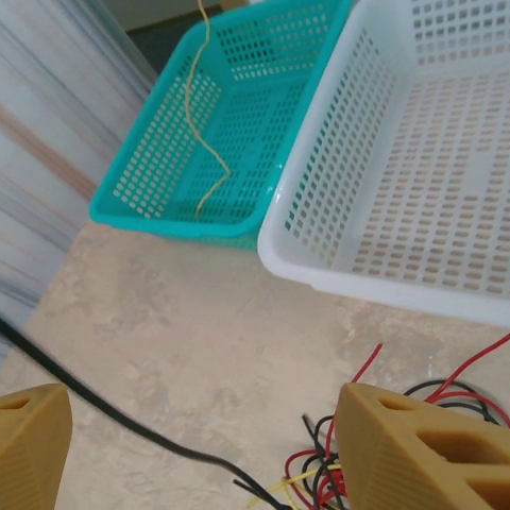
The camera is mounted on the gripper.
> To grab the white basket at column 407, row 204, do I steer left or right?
Right!
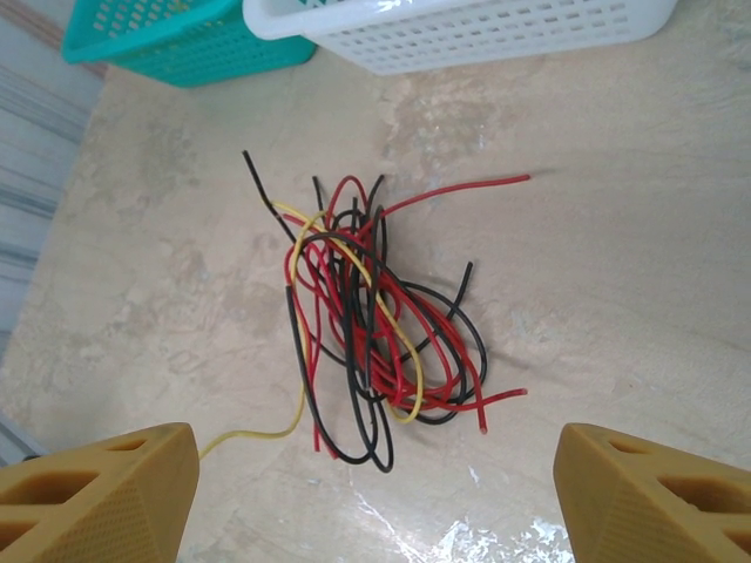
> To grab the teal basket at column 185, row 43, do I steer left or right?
Left!
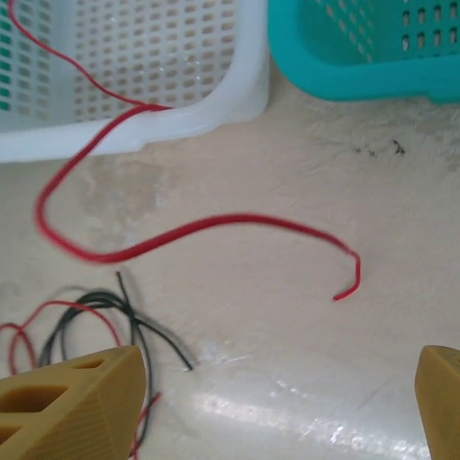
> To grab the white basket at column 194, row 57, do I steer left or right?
Left!
